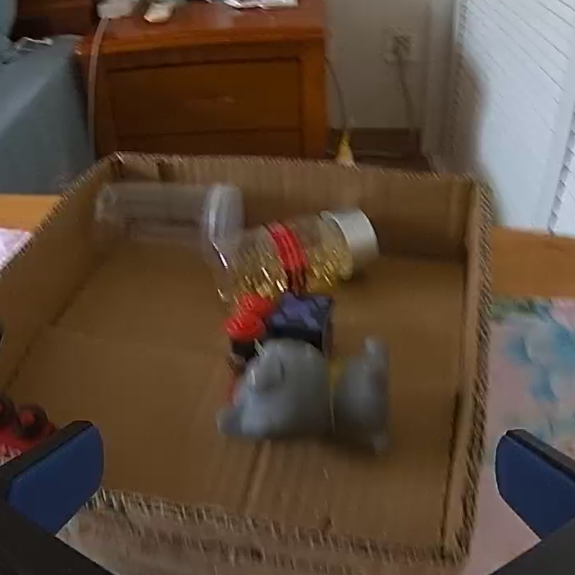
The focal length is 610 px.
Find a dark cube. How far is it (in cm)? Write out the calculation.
Pixel: (302, 317)
Opposite edges: (266, 321), (331, 325)
Size in pixels = √((331 − 266)² + (325 − 321)²) = 65 px
Actual size ≈ 3.3 cm
Depth = focal length × actual size ÷ size in pixels = 610 × 3.3 ÷ 65 = 31.0 cm
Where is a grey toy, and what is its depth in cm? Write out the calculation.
Pixel: (283, 394)
Opposite edges: (233, 396), (388, 394)
Size in pixels = √((388 − 233)² + (396 − 394)²) = 155 px
Actual size ≈ 6.7 cm
Depth = focal length × actual size ÷ size in pixels = 610 × 6.7 ÷ 155 = 26.4 cm
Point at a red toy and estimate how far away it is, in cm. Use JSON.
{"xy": [5, 428], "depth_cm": 26.7}
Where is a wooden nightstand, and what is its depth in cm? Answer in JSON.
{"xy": [210, 80], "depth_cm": 110.2}
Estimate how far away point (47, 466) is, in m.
0.109
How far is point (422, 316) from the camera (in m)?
0.353
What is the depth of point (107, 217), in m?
0.385
